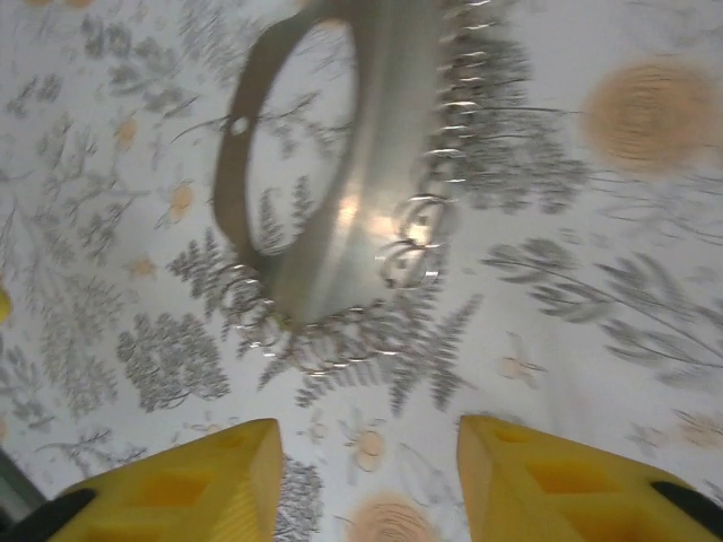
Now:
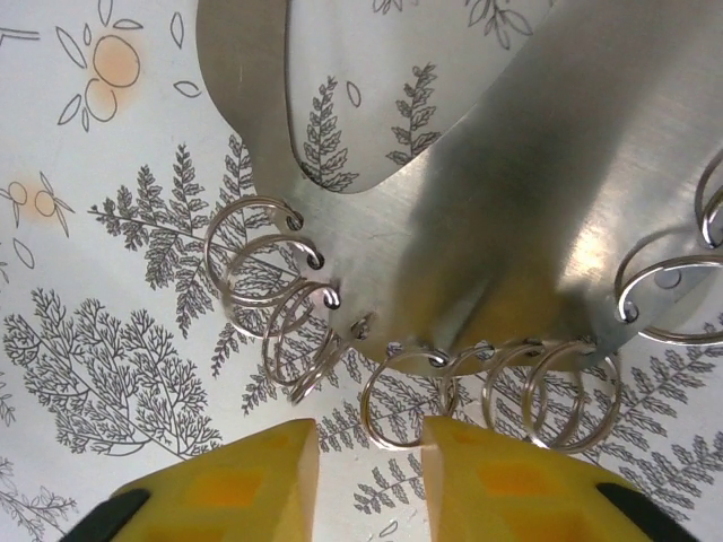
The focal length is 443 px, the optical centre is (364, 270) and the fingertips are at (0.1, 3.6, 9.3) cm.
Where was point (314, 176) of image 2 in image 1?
[260, 250]
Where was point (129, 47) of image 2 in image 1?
[188, 189]
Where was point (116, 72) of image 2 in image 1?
[182, 201]
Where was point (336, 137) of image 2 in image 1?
[271, 213]
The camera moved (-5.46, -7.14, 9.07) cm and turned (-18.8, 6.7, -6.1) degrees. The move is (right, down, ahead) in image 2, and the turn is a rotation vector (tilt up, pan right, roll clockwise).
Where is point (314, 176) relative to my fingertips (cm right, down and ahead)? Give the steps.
In image 1: (260, 250)
Lens distortion: small
Corrected for the turn = (260, 250) rotated by (18.8, -6.7, 6.1) degrees = (204, 77)
Parallax in x = 204 − 314 = -110 px
Pixels from centre = 204 − 364 = -160 px
Depth = (focal length × move right − pixels from centre × move ahead) ÷ parallax = (443 × (-5.46) − (-160) × 9.07) ÷ (-110) = (-2418.78 − (-1451.2)) ÷ (-110) = -967.58 ÷ (-110) = 8.8 cm
Right of the camera = (x − centre x) × depth ÷ focal length = (314 − 364) × 8.8 ÷ 443 = -1.0 cm
Down from the camera = (y − centre y) × depth ÷ focal length = (176 − 270) × 8.8 ÷ 443 = -1.9 cm
From the fingertips = (right, down, depth) − fingertips = (-1.0, -1.9, 8.8) − (0.1, 3.6, 9.3) = (-1.1, -5.5, -0.5) cm
Between the fingers? no
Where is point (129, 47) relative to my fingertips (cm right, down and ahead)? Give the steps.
In image 1: (188, 189)
Lens distortion: small
Corrected for the turn = (188, 189) rotated by (18.8, -6.7, 6.1) degrees = (115, -14)
Parallax in y = -14 − 47 = -61 px
Pixels from centre = -14 − 270 = -284 px
Depth = (focal length × move down − pixels from centre × move ahead) ÷ parallax = (443 × (-7.14) − (-284) × 9.07) ÷ (-61) = (-3163.02 − (-2575.88)) ÷ (-61) = -587.14 ÷ (-61) = 9.6 cm
Right of the camera = (x − centre x) × depth ÷ focal length = (129 − 364) × 9.6 ÷ 443 = -5.1 cm
Down from the camera = (y − centre y) × depth ÷ focal length = (47 − 270) × 9.6 ÷ 443 = -4.8 cm
From the fingertips = (right, down, depth) − fingertips = (-5.1, -4.8, 9.6) − (0.1, 3.6, 9.3) = (-5.2, -8.4, 0.3) cm
Between the fingers? no
